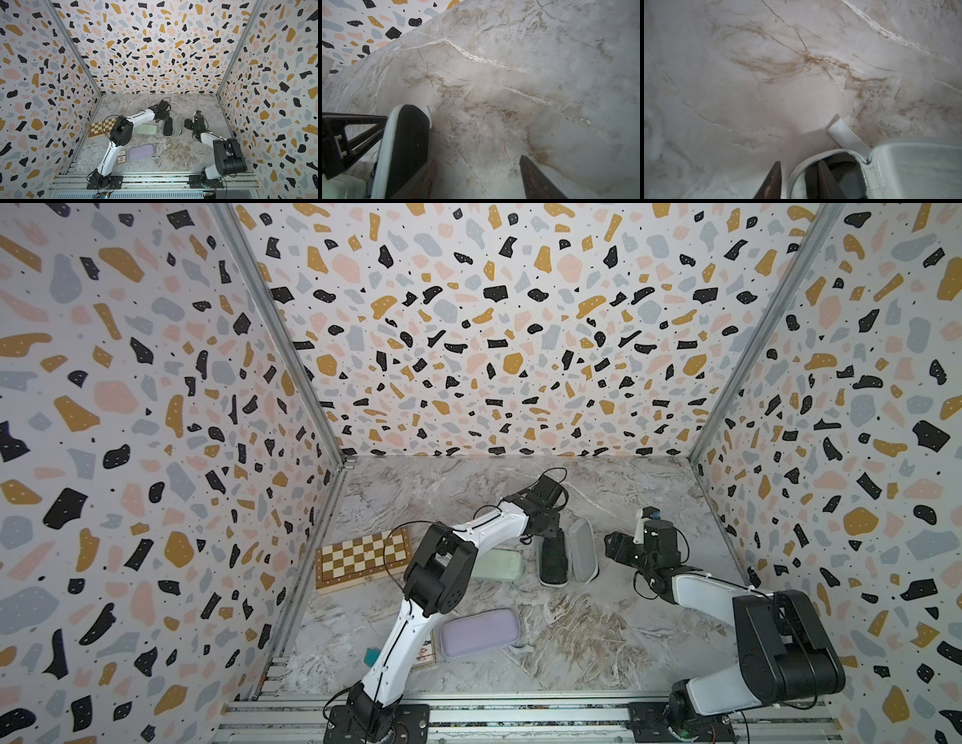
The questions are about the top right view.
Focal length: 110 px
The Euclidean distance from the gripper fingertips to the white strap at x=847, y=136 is sixty-five millimetres.
